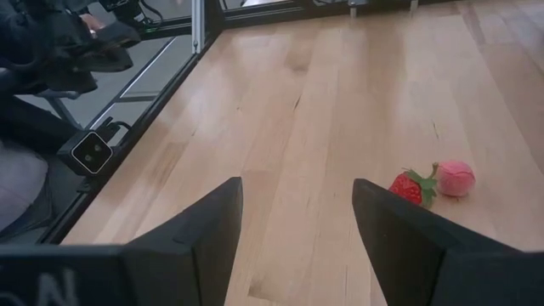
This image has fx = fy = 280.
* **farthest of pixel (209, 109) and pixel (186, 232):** Pixel (209, 109).
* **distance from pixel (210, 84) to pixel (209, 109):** 7.7 cm.
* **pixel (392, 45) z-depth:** 44.5 cm.
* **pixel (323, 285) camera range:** 22.1 cm.
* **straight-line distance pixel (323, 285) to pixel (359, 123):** 19.7 cm.
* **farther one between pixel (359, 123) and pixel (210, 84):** Pixel (210, 84).
